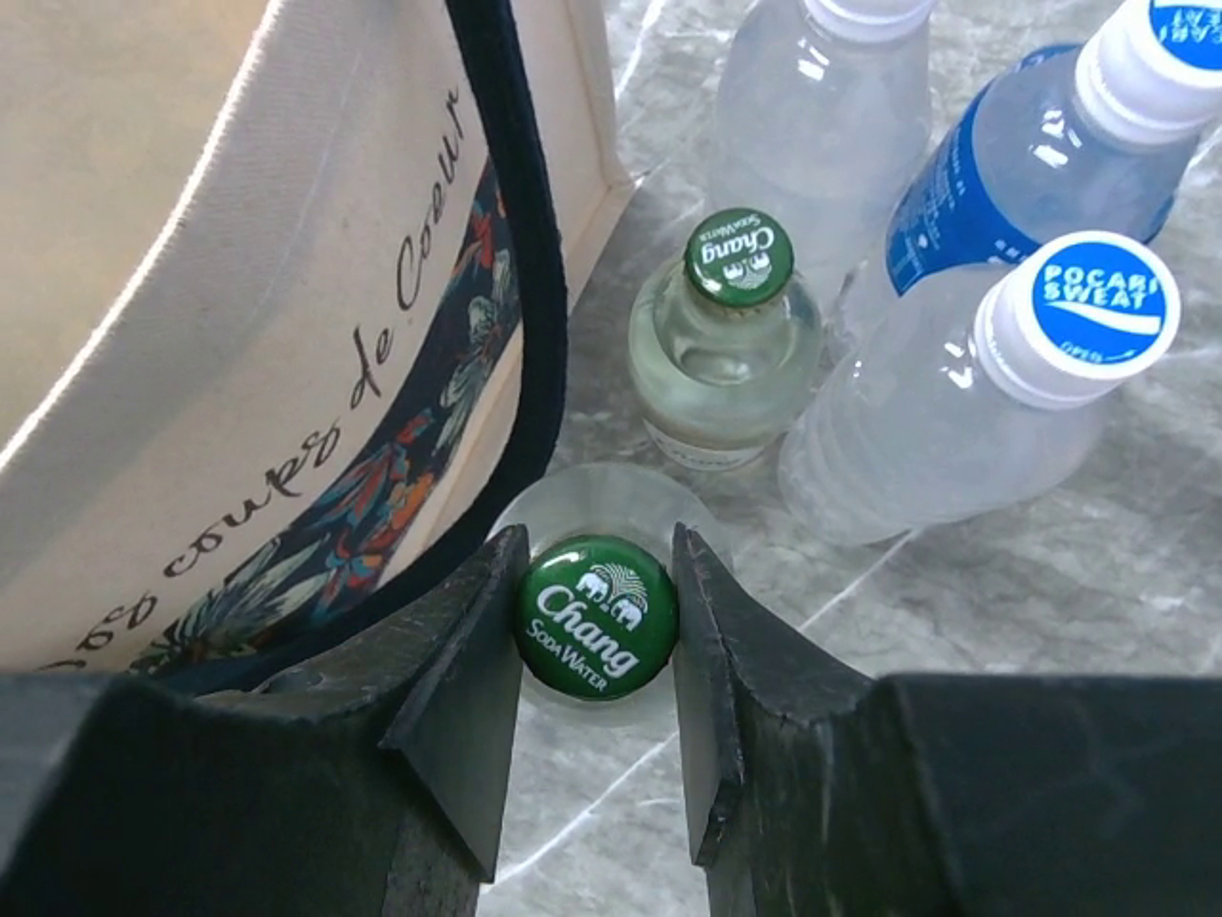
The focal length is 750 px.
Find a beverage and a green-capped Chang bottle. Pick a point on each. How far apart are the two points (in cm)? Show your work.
Beverage: pixel (969, 405), depth ≈ 17.3 cm
Green-capped Chang bottle: pixel (722, 329), depth ≈ 20.3 cm
Difference across the image ≈ 5.8 cm
Depth difference = 20.3 - 17.3 = 3.0 cm
Distance = √(difference across the image² + depth difference²) = √(5.8² + 3.0²) = 6.5 cm
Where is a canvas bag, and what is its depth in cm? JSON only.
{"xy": [302, 411], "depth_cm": 15.5}
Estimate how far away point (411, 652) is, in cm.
8.4
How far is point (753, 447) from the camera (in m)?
0.274
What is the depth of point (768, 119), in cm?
20.7
